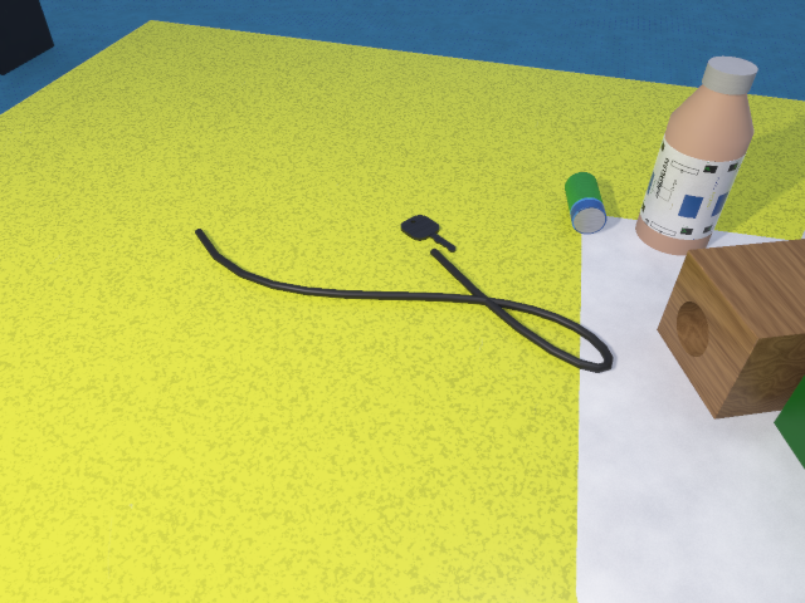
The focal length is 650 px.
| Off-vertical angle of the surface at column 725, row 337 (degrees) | 0 |
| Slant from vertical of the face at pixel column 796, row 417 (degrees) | 0 |
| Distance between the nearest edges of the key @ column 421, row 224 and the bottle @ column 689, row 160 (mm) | 144 |
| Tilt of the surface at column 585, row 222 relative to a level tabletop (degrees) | 90 |
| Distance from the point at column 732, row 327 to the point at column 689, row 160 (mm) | 143 |
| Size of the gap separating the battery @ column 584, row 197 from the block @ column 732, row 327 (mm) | 104 |
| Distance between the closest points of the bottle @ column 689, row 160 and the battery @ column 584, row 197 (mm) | 27 |
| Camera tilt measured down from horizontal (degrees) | 42 |
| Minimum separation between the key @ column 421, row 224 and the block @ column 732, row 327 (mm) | 151 |
